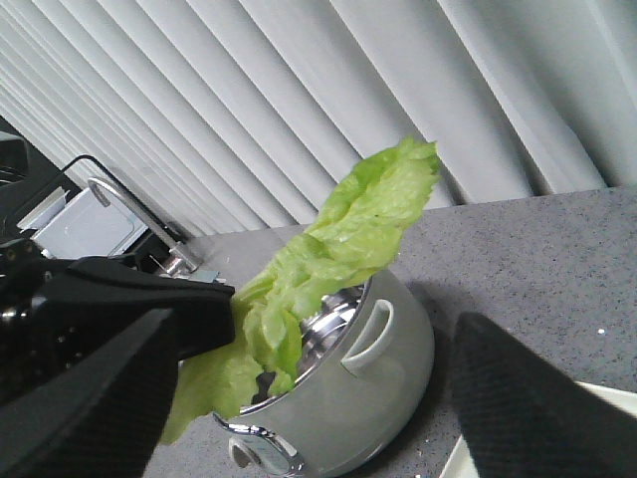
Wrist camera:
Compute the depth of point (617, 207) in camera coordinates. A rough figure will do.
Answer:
~0.55m.
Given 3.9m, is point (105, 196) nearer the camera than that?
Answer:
Yep.
